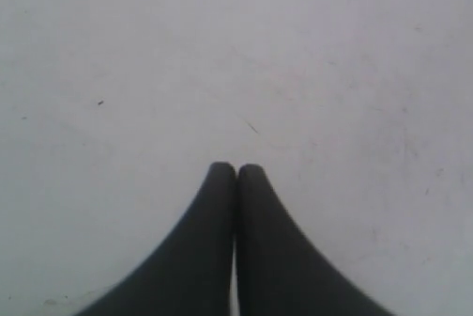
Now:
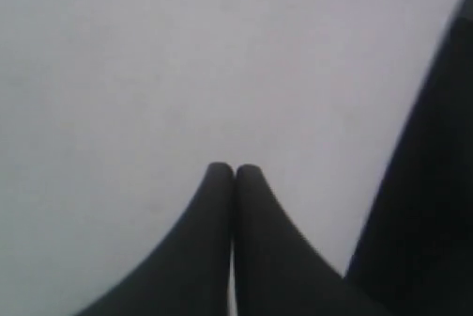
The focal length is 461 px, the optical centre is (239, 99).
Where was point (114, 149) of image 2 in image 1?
[348, 161]
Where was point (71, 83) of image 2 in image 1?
[324, 91]
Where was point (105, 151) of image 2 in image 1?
[340, 162]
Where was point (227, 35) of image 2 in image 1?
out of view
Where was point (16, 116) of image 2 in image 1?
[271, 114]
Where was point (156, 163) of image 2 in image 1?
[385, 184]
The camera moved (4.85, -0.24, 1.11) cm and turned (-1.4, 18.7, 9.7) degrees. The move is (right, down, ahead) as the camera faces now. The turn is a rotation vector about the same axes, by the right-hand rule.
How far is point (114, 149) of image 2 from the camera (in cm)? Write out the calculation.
Same point in image 1: (348, 161)
Lens distortion: small
With the camera's turn undone = (348, 161) rotated by (1.4, -18.7, -9.7) degrees = (204, 142)
Disparity in x = 204 − 114 = 90 px
Pixels from centre = 204 − 239 = -35 px
Depth = (focal length × move right − pixels from centre × move ahead) / disparity = (461 × 4.85 − (-35) × 1.11) / 90 = (2235.85 − (-38.85)) / 90 = 2274.7 / 90 = 25.3 cm
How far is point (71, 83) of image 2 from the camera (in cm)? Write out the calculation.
Same point in image 1: (324, 91)
Lens distortion: small
With the camera's turn undone = (324, 91) rotated by (1.4, -18.7, -9.7) degrees = (169, 78)
Disparity in x = 169 − 71 = 98 px
Pixels from centre = 169 − 239 = -70 px
Depth = (focal length × move right − pixels from centre × move ahead) / disparity = (461 × 4.85 − (-70) × 1.11) / 98 = (2235.85 − (-77.7)) / 98 = 2313.55 / 98 = 23.6 cm
